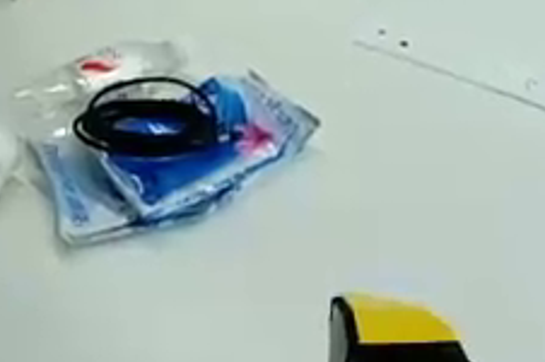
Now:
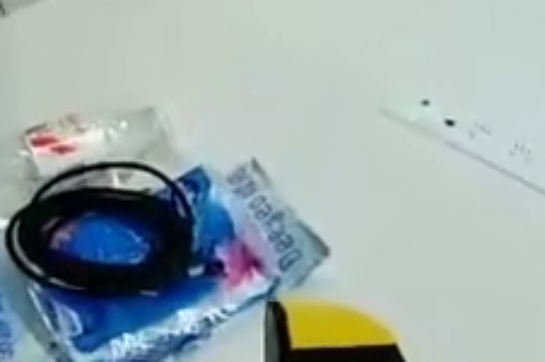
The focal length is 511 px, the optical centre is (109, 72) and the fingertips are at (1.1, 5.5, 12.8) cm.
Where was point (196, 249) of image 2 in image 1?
[221, 124]
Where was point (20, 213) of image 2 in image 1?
[79, 118]
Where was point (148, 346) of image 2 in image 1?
[195, 198]
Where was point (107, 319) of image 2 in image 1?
[160, 181]
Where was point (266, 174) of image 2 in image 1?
[262, 80]
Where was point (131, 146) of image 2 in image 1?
[158, 66]
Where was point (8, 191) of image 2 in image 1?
[57, 112]
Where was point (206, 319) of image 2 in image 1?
[236, 174]
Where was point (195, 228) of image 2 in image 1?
[218, 112]
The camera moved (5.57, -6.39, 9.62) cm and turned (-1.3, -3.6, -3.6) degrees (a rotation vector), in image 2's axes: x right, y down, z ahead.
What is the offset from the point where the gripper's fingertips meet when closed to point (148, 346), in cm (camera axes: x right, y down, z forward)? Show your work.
Match in image 1: (195, 198)
Lens distortion: too large to triangulate
Depth by eye ≈ 24.2 cm
Right of the camera ≈ 2.0 cm
Down from the camera ≈ 14.5 cm
From the fingertips = (right, down, depth) − fingertips = (2.0, 14.5, 24.2) − (1.1, 5.5, 12.8) = (0.9, 9.0, 11.4) cm
Would the fingertips close on that exact spot? no
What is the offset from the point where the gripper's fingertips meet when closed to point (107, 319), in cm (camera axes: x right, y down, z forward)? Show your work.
Match in image 1: (160, 181)
Lens distortion: too large to triangulate
Depth by eye ≈ 25.1 cm
Right of the camera ≈ -0.1 cm
Down from the camera ≈ 13.3 cm
From the fingertips = (right, down, depth) − fingertips = (-0.1, 13.3, 25.1) − (1.1, 5.5, 12.8) = (-1.2, 7.8, 12.3) cm
Would the fingertips close on that exact spot? no
